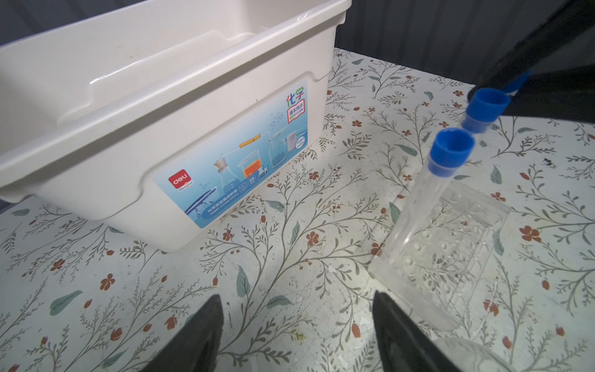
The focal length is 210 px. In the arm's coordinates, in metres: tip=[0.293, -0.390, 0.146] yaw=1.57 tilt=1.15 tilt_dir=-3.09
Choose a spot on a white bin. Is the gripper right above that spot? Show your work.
White bin: at (160, 88)
Spot straight below the gripper: (310, 338)
Offset right in the picture ~ -0.081 m
Offset up in the picture ~ 0.107 m
Picture right, in the arm's axes = (cos(yaw), sin(yaw)) = (cos(1.57), sin(1.57)) = (0.001, 1.000)
Picture up, in the arm's axes = (-sin(yaw), cos(yaw)) = (-1.000, 0.001)
Move = offset right * picture right + offset up * picture up = -0.081 * (0.001, 1.000) + 0.107 * (-1.000, 0.001) = (-0.107, -0.081) m
Target = tip + move = (0.293, -0.390) + (-0.107, -0.081) = (0.186, -0.471) m
Length of the move = sqrt((-0.107)**2 + (-0.081)**2) = 0.134 m
Lined up (within 0.02 m)? 0.134 >= 0.02, so no
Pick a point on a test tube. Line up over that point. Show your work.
Test tube: at (488, 104)
Spot straight below the gripper: (310, 338)
Offset right in the picture ~ 0.103 m
Offset up in the picture ~ 0.077 m
Picture right, in the arm's axes = (cos(yaw), sin(yaw)) = (cos(1.57), sin(1.57)) = (0.001, 1.000)
Picture up, in the arm's axes = (-sin(yaw), cos(yaw)) = (-1.000, 0.001)
Move = offset right * picture right + offset up * picture up = 0.103 * (0.001, 1.000) + 0.077 * (-1.000, 0.001) = (-0.077, 0.103) m
Target = tip + move = (0.293, -0.390) + (-0.077, 0.103) = (0.216, -0.287) m
Length of the move = sqrt((-0.077)**2 + 0.103**2) = 0.129 m
Lined up before moving (within 0.02 m)? 0.129 >= 0.02, so no
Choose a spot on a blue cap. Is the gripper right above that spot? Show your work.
Blue cap: at (453, 145)
Spot straight below the gripper: (310, 338)
Offset right in the picture ~ 0.077 m
Offset up in the picture ~ 0.054 m
Picture right, in the arm's axes = (cos(yaw), sin(yaw)) = (cos(1.57), sin(1.57)) = (0.001, 1.000)
Picture up, in the arm's axes = (-sin(yaw), cos(yaw)) = (-1.000, 0.001)
Move = offset right * picture right + offset up * picture up = 0.077 * (0.001, 1.000) + 0.054 * (-1.000, 0.001) = (-0.054, 0.077) m
Target = tip + move = (0.293, -0.390) + (-0.054, 0.077) = (0.239, -0.313) m
Length of the move = sqrt((-0.054)**2 + 0.077**2) = 0.094 m
Lined up (within 0.02 m)? 0.094 >= 0.02, so no
